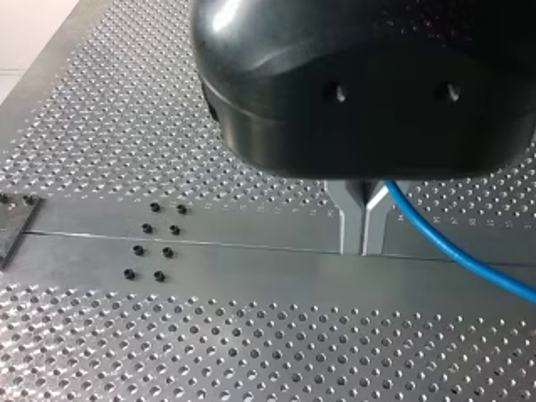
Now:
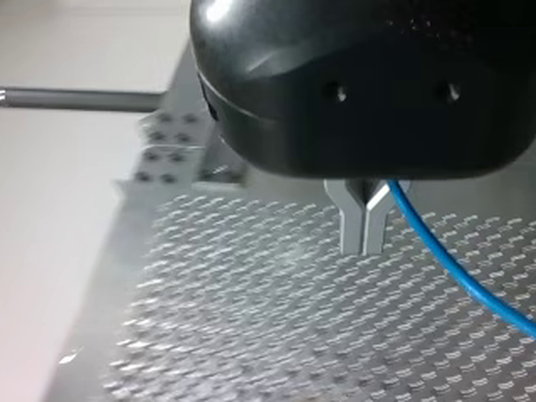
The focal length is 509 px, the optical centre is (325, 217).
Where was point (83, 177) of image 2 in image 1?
out of view
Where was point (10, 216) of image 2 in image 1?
out of view
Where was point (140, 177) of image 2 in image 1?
out of view
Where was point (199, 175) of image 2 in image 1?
out of view
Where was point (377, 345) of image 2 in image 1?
out of view
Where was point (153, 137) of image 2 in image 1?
out of view
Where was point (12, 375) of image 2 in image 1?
out of view
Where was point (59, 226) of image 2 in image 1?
out of view
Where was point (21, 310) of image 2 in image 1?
out of view
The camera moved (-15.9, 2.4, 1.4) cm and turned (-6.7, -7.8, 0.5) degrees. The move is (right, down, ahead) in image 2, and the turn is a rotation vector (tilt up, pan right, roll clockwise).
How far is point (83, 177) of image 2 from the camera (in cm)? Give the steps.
Match in image 1: out of view, so can't triangulate
Estimated depth ~ 58.4 cm
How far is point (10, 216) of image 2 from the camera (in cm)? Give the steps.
Match in image 1: out of view, so can't triangulate
Estimated depth ~ 56.0 cm
